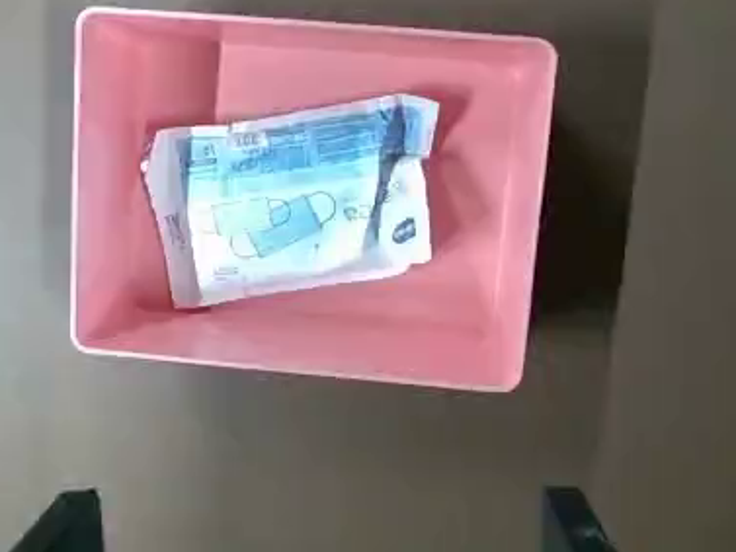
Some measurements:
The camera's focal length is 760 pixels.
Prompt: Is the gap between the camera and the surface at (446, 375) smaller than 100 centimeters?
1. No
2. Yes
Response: 2

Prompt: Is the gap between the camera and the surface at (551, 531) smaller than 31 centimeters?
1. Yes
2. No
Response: 1

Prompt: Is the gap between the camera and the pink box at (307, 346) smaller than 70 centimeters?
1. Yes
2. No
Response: 1

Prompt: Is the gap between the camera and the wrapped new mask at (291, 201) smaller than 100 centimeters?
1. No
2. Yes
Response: 2

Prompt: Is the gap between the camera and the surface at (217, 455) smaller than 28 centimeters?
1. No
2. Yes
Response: 1

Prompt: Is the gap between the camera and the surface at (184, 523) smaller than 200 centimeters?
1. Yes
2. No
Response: 1

